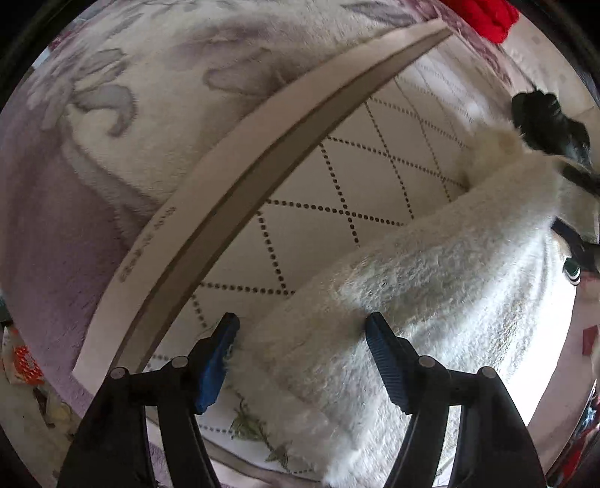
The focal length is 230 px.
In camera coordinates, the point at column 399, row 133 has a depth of 177 mm.
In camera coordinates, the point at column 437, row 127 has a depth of 189 mm.
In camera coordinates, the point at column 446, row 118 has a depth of 194 mm.
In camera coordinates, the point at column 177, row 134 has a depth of 137 mm.
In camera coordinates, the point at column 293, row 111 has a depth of 157 mm.
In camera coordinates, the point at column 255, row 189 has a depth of 146 mm.
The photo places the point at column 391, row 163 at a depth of 170 mm.
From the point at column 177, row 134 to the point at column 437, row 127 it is 250 mm.
